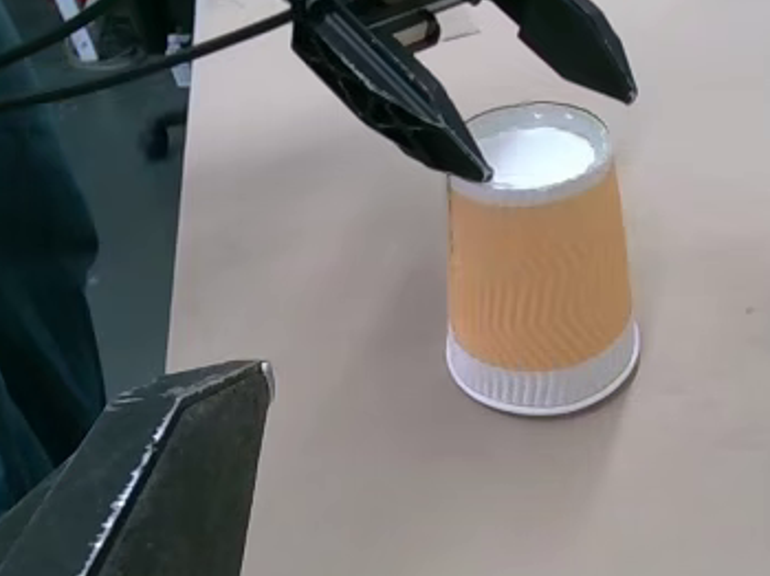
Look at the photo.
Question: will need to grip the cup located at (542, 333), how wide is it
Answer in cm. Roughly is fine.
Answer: 6 centimetres

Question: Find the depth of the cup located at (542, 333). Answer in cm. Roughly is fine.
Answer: 28 centimetres

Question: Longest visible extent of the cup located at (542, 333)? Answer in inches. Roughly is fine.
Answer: 4 inches

